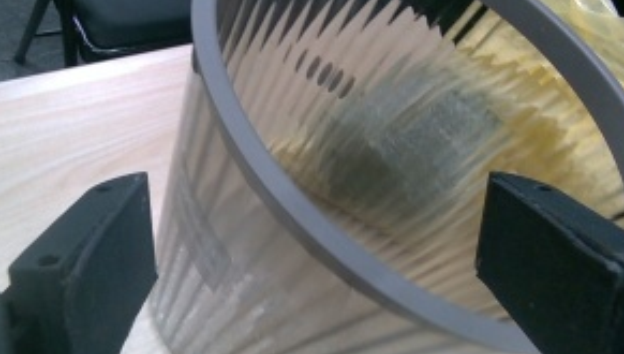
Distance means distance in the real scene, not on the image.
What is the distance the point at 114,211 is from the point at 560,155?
0.751ft

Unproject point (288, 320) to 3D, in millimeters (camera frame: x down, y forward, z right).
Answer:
(51, 167, -9)

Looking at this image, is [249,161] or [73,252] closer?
[73,252]

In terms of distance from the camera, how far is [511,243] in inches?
3.70

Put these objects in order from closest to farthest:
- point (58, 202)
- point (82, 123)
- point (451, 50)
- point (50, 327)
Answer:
point (50, 327), point (451, 50), point (58, 202), point (82, 123)

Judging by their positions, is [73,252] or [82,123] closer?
[73,252]

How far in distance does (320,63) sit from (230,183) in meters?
0.150

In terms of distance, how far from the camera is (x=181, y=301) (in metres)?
0.242

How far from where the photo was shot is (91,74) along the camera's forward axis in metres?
0.415

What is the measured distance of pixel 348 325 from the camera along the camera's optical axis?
144 millimetres

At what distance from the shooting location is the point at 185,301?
237mm

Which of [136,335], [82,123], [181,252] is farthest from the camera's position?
[82,123]

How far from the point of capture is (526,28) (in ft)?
0.823

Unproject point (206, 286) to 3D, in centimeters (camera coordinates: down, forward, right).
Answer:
(4.7, 19.9, -4.6)

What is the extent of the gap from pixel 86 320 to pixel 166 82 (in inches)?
16.20

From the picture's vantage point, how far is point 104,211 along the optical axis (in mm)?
78

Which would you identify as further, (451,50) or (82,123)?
(82,123)

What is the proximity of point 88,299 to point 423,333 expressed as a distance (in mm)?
88

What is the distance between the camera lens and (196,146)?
0.162 metres

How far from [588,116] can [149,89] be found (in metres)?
0.355

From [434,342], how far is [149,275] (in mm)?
78

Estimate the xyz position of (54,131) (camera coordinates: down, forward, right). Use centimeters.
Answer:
(-3.8, 37.0, -21.5)

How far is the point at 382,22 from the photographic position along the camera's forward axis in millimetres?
263
